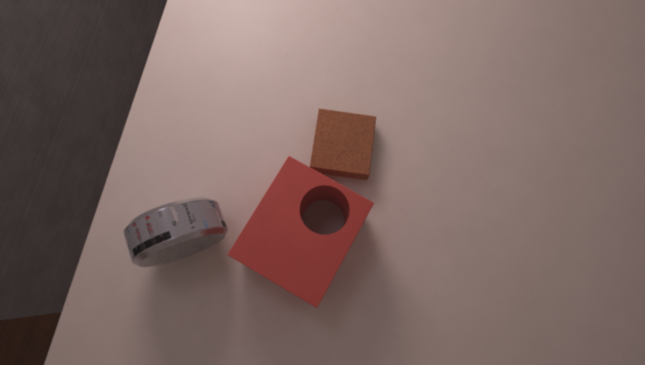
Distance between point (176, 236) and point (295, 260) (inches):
3.9 in
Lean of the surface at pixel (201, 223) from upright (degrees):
47 deg
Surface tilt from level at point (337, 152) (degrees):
0 deg
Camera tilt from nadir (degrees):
14 deg
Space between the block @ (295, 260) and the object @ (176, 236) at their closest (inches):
0.7 in
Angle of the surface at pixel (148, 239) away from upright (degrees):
73 deg
